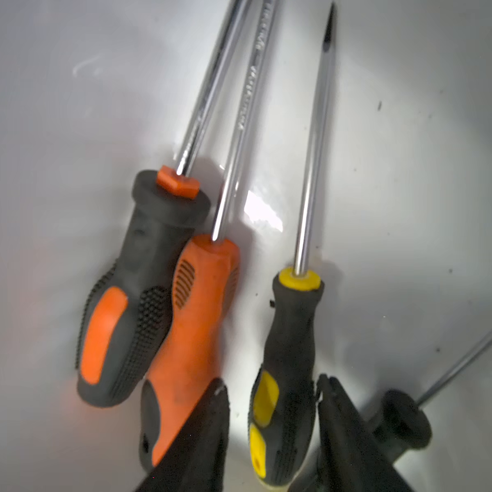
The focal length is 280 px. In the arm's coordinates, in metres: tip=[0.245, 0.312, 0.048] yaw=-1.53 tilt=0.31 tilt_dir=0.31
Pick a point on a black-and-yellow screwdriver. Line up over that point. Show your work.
Black-and-yellow screwdriver: pixel (289, 341)
Going straight down, the gripper lands at: (273, 381)
Error right in the image ~ 0.006 m
Error up in the image ~ 0.015 m
Image right, in the arm's axes = (cos(yaw), sin(yaw)) = (cos(-1.53), sin(-1.53)) = (0.041, -0.999)
Image up, in the arm's axes = (-sin(yaw), cos(yaw)) = (0.999, 0.041)
Move = error right * image right + error up * image up = 0.006 * (0.041, -0.999) + 0.015 * (0.999, 0.041) = (0.015, -0.005) m
Goal = tip + move = (0.245, 0.312) + (0.015, -0.005) = (0.260, 0.307) m
Distance to move = sqrt(0.015**2 + (-0.005)**2) = 0.016 m
Already lined up (within 0.02 m)? 0.016 < 0.02, so yes
